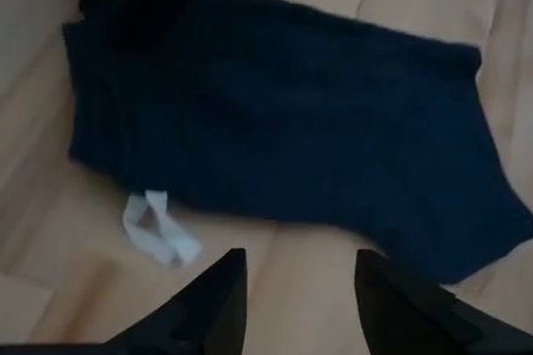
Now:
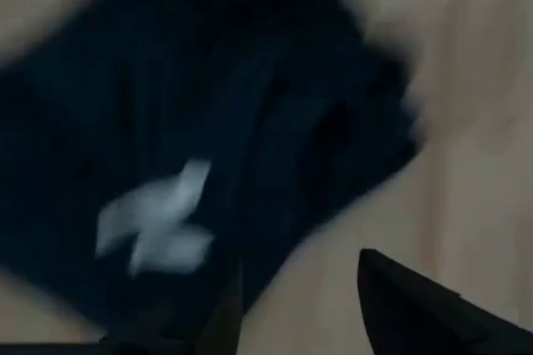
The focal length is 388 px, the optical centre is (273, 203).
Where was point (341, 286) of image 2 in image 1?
out of view
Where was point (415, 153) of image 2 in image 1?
hidden
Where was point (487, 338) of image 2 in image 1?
on the gripper
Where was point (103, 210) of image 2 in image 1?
hidden
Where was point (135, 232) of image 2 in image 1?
hidden
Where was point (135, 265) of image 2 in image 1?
hidden
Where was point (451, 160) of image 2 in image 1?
hidden
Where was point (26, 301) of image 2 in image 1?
out of view
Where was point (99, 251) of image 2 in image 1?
hidden
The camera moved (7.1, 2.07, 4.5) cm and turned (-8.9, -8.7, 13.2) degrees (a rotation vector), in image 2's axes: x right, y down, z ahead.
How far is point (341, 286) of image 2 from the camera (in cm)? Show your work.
Match in image 1: out of view, so can't triangulate
Estimated depth ~ 18.9 cm
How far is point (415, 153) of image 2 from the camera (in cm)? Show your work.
Match in image 1: hidden, so can't triangulate
Estimated depth ~ 21.0 cm
